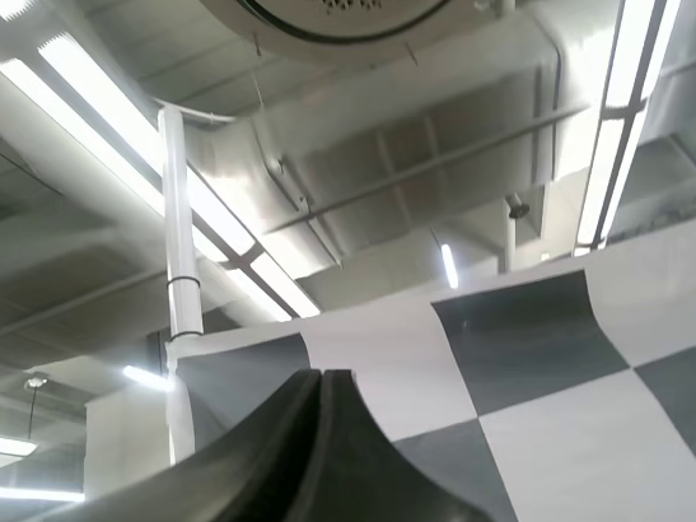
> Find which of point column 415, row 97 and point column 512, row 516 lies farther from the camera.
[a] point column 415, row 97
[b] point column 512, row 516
a
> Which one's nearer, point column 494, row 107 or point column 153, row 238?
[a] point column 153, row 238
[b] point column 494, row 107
b
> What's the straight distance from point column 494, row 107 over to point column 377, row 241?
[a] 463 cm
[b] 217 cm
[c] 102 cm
c
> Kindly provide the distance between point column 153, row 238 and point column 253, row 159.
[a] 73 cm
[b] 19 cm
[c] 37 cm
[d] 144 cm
a
